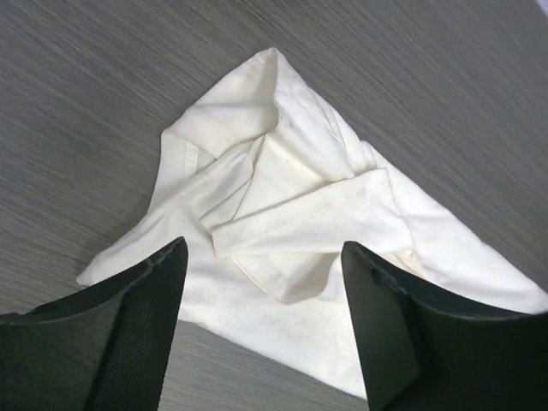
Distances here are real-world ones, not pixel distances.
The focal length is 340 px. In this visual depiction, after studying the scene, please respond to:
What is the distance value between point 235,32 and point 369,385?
284mm

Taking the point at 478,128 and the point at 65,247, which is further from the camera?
the point at 478,128

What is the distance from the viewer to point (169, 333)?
0.122 m

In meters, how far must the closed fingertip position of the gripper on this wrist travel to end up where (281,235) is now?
0.149

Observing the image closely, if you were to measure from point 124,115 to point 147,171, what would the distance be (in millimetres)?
46

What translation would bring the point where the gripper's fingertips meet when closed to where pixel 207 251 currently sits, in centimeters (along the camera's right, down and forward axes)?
(-5.0, 1.7, 11.8)

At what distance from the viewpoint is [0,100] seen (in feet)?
0.735

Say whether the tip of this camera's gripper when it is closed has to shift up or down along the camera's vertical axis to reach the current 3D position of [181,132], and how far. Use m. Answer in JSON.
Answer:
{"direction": "up", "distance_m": 0.077}

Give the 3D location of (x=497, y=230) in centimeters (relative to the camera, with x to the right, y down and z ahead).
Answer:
(28.8, 3.0, 43.2)

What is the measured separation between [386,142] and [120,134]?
0.258 m

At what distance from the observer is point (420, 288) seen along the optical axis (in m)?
0.093

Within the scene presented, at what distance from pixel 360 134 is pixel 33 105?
0.279m

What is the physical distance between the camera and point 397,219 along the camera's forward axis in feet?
1.146

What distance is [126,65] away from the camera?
25.5cm

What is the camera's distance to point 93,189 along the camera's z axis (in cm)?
24.6

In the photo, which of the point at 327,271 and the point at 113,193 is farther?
the point at 327,271

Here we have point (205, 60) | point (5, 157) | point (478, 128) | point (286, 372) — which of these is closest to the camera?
point (5, 157)

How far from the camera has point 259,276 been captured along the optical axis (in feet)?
0.968

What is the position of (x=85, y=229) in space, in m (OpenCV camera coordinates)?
(-0.139, 0.016, 0.244)

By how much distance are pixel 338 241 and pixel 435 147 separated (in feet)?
0.569

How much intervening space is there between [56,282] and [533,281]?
1.859ft

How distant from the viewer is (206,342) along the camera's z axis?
28.0 centimetres

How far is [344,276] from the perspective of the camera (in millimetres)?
148

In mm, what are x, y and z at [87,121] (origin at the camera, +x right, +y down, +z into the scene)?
(-137, -63, 244)

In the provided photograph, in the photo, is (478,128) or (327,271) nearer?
(327,271)

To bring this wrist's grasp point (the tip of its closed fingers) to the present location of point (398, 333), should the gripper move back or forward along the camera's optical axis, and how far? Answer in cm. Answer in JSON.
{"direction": "back", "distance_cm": 6.1}

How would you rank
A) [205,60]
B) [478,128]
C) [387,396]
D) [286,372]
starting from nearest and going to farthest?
1. [387,396]
2. [205,60]
3. [286,372]
4. [478,128]
